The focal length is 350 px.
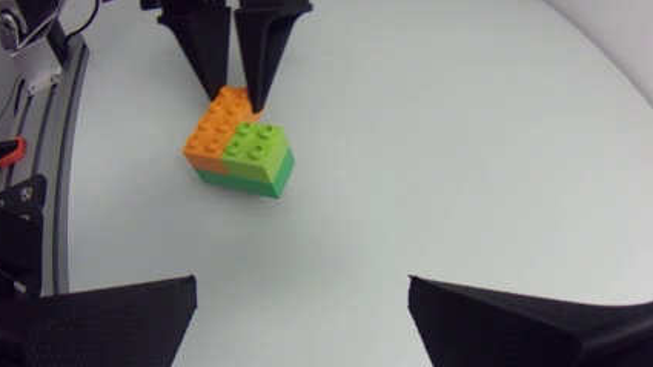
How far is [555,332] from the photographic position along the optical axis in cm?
4.8

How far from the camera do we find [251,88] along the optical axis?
22.3 cm

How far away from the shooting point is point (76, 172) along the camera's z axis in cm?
29.5

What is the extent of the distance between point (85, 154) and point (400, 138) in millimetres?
327

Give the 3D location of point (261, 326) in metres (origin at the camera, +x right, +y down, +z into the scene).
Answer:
(-0.045, 0.100, 0.229)

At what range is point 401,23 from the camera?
44.8 cm

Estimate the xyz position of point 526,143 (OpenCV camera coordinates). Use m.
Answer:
(0.216, -0.044, 0.333)

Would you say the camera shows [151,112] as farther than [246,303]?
Yes

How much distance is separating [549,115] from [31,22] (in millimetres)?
637

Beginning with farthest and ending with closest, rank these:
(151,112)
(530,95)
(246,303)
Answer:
(530,95)
(151,112)
(246,303)

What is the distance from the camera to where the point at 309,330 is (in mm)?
229

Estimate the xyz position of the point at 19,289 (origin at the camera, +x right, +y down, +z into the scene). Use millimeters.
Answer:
(-230, 78, 178)

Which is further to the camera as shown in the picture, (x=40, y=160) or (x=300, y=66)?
(x=300, y=66)

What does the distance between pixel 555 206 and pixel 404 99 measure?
0.192 metres

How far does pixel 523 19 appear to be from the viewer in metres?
0.503

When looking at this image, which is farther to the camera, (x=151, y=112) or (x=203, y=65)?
(x=151, y=112)

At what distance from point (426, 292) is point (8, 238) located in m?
0.271

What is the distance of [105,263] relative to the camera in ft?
0.807

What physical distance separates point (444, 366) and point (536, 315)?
41mm

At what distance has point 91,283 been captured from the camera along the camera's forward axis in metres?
0.235

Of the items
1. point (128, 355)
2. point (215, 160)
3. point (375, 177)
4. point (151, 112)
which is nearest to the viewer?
point (128, 355)

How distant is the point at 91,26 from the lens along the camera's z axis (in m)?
0.465

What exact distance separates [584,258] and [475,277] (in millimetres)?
128
